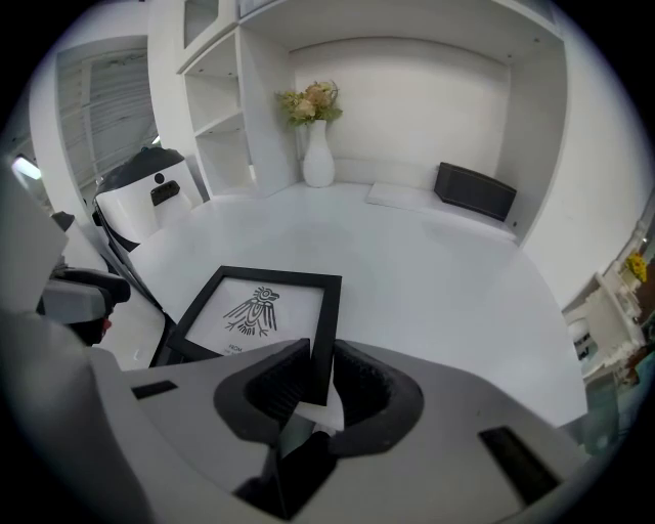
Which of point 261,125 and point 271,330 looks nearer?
point 271,330

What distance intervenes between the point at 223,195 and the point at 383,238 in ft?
1.826

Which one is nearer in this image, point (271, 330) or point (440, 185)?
point (271, 330)

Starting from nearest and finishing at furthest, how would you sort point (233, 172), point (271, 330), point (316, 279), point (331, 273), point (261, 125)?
point (271, 330)
point (316, 279)
point (331, 273)
point (261, 125)
point (233, 172)

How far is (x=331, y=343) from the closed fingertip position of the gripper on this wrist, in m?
0.020

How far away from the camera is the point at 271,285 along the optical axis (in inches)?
6.02

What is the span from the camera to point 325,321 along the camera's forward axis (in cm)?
12.7

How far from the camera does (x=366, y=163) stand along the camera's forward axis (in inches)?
17.79

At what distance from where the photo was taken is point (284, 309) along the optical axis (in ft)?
0.451

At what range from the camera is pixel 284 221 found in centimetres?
29.7

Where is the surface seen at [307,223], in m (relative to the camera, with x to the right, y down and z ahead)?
(-0.030, -0.074, 0.285)

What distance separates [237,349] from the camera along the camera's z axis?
0.378ft

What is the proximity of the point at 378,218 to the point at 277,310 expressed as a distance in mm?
252

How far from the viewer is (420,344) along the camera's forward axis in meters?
0.115

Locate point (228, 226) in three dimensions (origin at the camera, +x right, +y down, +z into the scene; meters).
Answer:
(-0.206, -0.079, 0.301)

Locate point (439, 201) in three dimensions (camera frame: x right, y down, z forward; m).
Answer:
(0.315, -0.169, 0.347)

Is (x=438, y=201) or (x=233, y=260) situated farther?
(x=438, y=201)

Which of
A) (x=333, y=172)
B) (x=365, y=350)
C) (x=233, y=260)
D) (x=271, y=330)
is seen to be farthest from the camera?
(x=333, y=172)

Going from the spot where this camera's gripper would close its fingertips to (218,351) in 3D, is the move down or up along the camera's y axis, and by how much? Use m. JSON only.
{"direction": "down", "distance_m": 0.027}

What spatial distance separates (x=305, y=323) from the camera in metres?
0.130

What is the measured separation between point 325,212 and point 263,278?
0.217 meters

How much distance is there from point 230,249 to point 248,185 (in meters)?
0.446

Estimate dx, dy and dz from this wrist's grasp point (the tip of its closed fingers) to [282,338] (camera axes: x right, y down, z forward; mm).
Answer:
(-28, 11, 16)

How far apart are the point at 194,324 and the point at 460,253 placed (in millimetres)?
371

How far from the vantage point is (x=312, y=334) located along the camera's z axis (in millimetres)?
125

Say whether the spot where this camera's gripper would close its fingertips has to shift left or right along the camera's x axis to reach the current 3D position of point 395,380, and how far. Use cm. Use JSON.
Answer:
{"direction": "right", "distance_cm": 3.8}

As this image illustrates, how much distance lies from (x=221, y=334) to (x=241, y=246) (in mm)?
157
